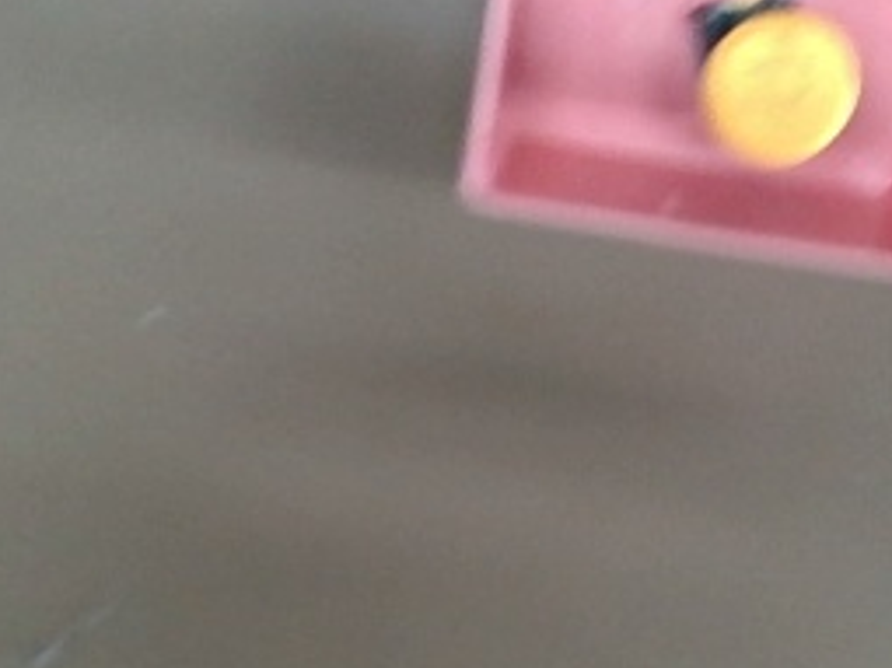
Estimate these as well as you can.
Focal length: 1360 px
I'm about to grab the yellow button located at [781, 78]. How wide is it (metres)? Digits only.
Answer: 0.040
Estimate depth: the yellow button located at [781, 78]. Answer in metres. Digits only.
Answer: 0.343
